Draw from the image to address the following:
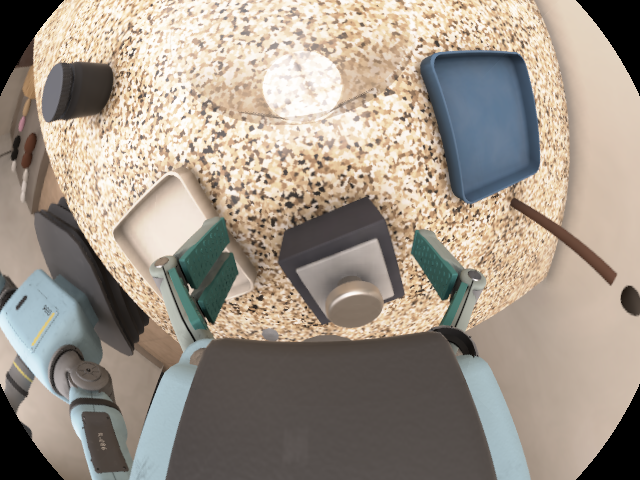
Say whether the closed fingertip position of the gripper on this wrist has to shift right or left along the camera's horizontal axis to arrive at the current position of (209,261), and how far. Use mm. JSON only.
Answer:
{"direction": "left", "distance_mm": 61}

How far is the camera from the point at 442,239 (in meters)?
0.226

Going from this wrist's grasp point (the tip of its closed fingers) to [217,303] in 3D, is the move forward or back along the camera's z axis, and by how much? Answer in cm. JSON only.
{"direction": "back", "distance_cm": 2.5}

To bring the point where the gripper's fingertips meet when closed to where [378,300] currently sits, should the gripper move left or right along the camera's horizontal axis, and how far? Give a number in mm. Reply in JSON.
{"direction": "right", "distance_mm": 40}

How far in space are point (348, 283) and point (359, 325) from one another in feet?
0.133

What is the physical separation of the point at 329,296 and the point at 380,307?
0.039 metres

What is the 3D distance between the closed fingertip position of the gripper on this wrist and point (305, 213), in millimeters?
77

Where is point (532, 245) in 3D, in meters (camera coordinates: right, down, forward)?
(0.385, 0.010, 0.244)

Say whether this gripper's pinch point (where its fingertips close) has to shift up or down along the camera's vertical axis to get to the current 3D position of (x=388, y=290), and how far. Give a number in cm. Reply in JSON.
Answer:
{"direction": "down", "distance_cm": 4.3}

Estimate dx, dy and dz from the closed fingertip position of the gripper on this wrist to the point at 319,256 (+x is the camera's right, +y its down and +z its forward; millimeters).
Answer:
(-2, 10, 29)

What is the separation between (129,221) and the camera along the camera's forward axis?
18.8 centimetres

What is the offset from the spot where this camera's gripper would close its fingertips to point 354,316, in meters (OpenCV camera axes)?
(0.024, 0.055, 0.017)

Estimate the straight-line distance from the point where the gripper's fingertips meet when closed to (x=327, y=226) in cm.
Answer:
4.7

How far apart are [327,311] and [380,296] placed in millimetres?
40

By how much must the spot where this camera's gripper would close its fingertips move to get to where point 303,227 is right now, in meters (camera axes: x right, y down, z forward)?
(-0.017, -0.014, 0.063)

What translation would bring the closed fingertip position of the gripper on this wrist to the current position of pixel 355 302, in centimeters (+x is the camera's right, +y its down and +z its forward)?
(2.3, 4.1, 0.9)

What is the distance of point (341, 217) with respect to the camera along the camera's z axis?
0.180m

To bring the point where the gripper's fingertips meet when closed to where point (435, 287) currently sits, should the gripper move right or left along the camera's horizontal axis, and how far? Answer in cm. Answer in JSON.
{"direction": "right", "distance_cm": 6.2}

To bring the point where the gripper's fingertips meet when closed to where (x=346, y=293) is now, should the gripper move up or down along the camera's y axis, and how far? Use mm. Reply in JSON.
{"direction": "down", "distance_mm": 33}

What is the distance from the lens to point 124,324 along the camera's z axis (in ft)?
1.129
